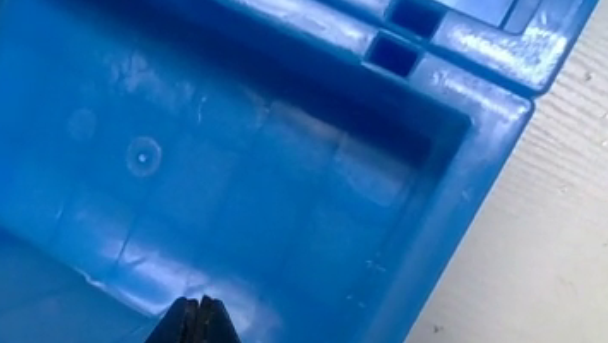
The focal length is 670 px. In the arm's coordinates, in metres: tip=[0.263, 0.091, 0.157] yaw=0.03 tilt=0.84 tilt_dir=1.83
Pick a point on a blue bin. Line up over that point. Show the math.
Blue bin: pixel (233, 59)
Where the gripper would land: (297, 254)
Gap right in the image: about -0.028 m
Gap up in the image: about 0.083 m
Image right, in the arm's axes = (cos(yaw), sin(yaw)) = (cos(0.03), sin(0.03)) = (1.000, 0.030)
Image up, in the arm's axes = (-sin(yaw), cos(yaw)) = (-0.030, 1.000)
Move = gap right * image right + gap up * image up = -0.028 * (1.000, 0.030) + 0.083 * (-0.030, 1.000) = (-0.030, 0.082) m
New position = tip + move = (0.263, 0.091) + (-0.030, 0.082) = (0.233, 0.173) m
Length of the move = sqrt((-0.030)^2 + 0.082^2) = 0.087 m
Already lined up (within 0.02 m)? 0.087 >= 0.02, so no
